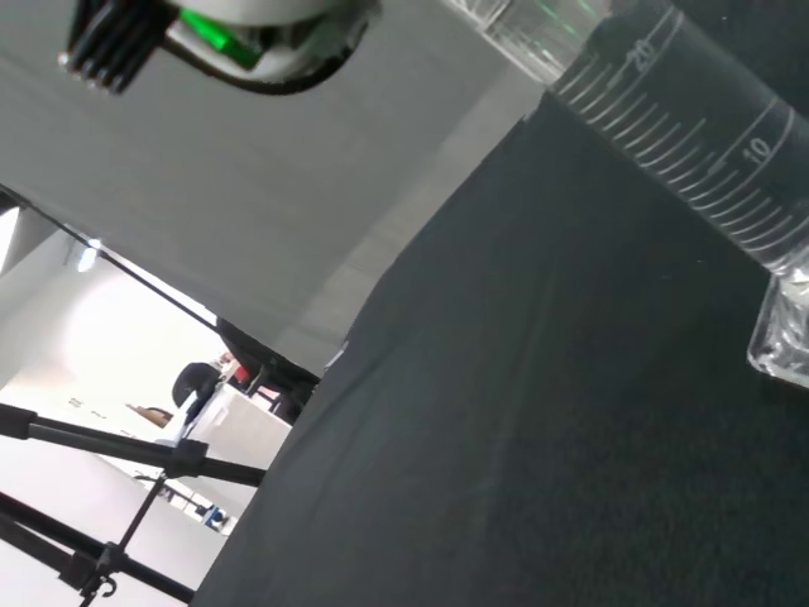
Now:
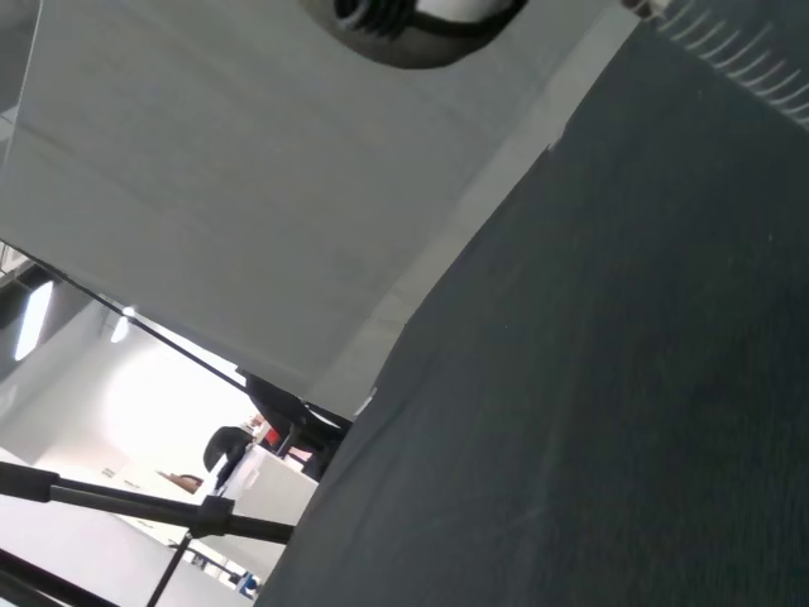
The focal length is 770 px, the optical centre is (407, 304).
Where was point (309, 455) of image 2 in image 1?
[277, 395]
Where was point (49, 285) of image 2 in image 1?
[15, 211]
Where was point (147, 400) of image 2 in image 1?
[114, 332]
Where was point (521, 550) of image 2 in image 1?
[472, 517]
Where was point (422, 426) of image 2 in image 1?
[391, 389]
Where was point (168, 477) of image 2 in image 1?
[136, 410]
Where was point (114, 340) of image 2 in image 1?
[80, 269]
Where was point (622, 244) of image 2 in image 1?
[581, 240]
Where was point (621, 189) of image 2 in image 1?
[585, 181]
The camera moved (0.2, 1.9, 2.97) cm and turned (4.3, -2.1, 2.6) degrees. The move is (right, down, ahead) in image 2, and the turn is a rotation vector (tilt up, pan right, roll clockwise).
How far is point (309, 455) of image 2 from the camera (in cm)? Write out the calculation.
In image 1: (277, 395)
Lens distortion: small
Corrected for the turn = (277, 395) rotated by (-4.3, 2.1, -2.6) degrees = (310, 459)
Shift in y = 459 - 455 = 4 px, too small to triangulate
Depth by eye ~ 361.9 cm
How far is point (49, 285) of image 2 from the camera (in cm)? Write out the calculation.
In image 1: (15, 211)
Lens distortion: small
Corrected for the turn = (15, 211) rotated by (-4.3, 2.1, -2.6) degrees = (49, 287)
Shift in y = 287 - 285 = 2 px, too small to triangulate
Depth by eye ~ 688.0 cm
